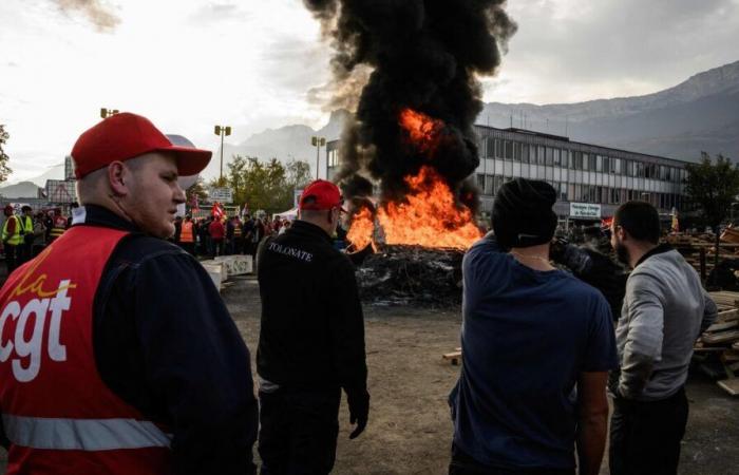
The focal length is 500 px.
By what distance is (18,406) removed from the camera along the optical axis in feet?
4.66

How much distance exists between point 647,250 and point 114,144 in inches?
109

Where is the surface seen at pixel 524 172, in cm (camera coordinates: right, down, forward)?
(1571, -659, 5072)

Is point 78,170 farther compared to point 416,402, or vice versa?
point 416,402

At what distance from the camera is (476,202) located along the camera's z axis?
23031 mm

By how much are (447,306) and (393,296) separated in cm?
159

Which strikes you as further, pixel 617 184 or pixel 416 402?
pixel 617 184

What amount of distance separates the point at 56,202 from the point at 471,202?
21285mm

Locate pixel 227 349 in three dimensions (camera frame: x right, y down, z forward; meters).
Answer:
(-0.42, 0.33, 1.49)

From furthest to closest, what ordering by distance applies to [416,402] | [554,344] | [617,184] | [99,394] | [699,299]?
1. [617,184]
2. [416,402]
3. [699,299]
4. [554,344]
5. [99,394]

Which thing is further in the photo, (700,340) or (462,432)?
(700,340)

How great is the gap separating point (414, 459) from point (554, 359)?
2916 mm

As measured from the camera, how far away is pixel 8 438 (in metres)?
1.50

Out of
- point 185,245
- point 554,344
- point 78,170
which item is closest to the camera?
point 78,170

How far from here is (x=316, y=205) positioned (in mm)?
3344

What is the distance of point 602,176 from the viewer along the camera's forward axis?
190ft

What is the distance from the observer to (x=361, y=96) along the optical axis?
65.3ft

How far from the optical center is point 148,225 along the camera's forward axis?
164 centimetres

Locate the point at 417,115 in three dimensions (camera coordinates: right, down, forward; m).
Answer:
(1.90, -4.83, 19.78)

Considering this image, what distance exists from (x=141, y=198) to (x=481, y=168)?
157 feet

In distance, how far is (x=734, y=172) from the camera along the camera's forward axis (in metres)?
54.2

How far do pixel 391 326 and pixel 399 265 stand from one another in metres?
4.10

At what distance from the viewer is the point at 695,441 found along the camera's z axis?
4820 millimetres
